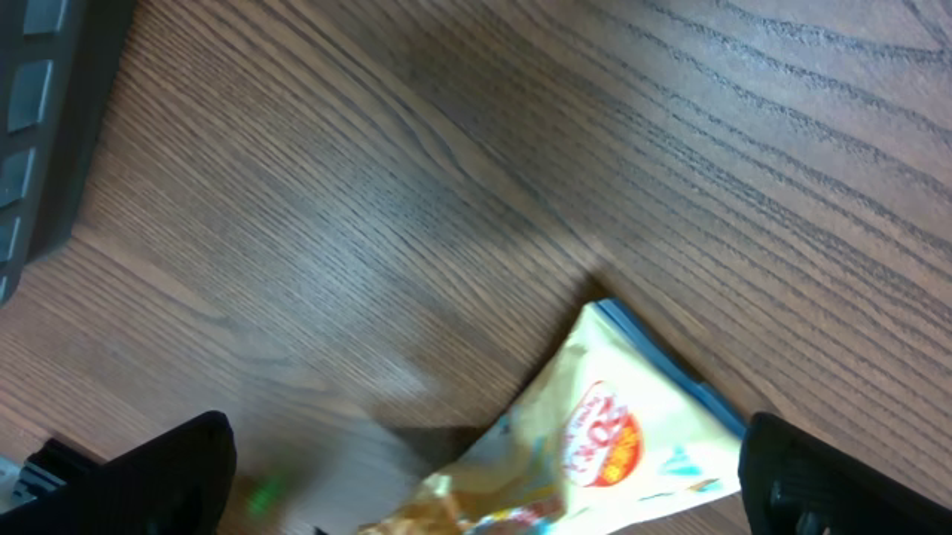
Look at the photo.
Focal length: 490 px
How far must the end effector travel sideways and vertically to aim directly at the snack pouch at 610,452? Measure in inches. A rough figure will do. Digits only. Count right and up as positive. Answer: (2, -4)
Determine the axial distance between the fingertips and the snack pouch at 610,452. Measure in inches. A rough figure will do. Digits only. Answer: 3
